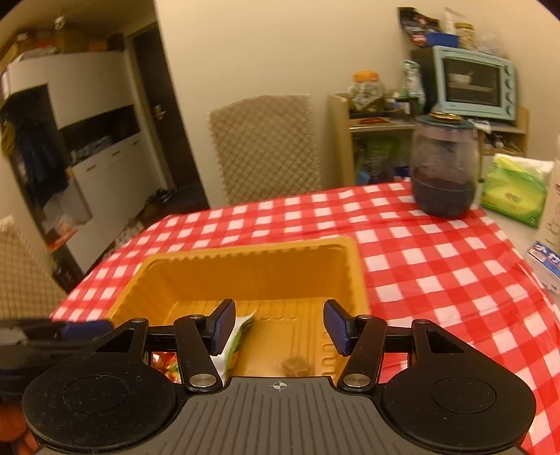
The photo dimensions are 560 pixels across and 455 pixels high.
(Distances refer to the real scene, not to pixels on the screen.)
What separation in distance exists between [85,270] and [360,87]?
230.8 cm

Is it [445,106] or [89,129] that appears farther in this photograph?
[89,129]

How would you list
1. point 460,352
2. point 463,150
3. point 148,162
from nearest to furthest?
point 460,352
point 463,150
point 148,162

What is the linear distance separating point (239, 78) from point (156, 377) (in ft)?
4.321

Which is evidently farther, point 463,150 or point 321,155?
point 321,155

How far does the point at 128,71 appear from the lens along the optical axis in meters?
2.181

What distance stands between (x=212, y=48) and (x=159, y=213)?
2.050 m

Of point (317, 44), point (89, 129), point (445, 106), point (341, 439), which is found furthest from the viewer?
point (89, 129)

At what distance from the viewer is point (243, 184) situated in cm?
111.3

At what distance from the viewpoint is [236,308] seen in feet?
1.031

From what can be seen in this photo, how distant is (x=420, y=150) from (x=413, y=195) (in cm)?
9.1

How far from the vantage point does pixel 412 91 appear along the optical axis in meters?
0.903

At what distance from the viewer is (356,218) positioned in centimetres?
42.7

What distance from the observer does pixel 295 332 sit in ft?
0.883

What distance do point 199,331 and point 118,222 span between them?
8.621ft

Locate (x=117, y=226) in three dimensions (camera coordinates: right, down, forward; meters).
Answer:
(-1.573, -0.150, 2.183)

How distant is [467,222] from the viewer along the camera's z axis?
0.358 meters

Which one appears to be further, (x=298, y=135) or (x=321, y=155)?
(x=321, y=155)

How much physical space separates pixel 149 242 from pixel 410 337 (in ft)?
1.759

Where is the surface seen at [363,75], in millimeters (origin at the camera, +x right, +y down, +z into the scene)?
(356, -704, 903)

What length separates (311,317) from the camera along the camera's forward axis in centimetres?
28.2

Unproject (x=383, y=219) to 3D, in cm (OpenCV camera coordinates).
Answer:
(17.0, -3.7, 40.3)

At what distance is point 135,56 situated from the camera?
2.177m
